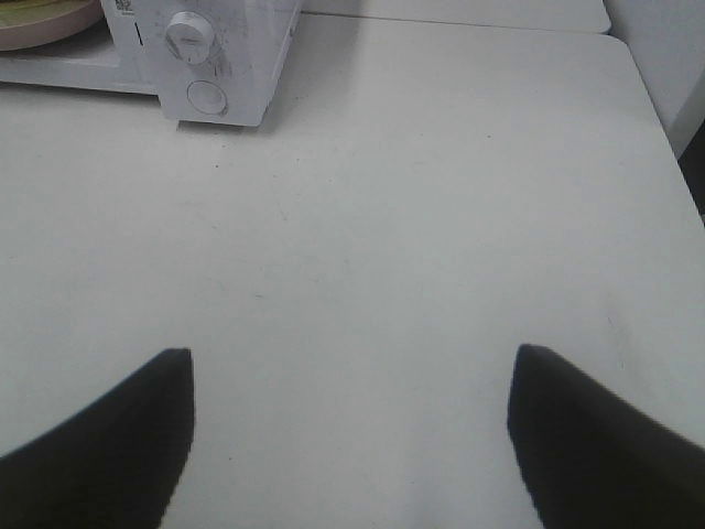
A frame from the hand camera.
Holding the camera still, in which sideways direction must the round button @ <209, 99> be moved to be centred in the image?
Right.
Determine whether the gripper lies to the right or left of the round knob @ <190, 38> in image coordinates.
Right.
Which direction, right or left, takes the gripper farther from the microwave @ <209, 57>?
Right.
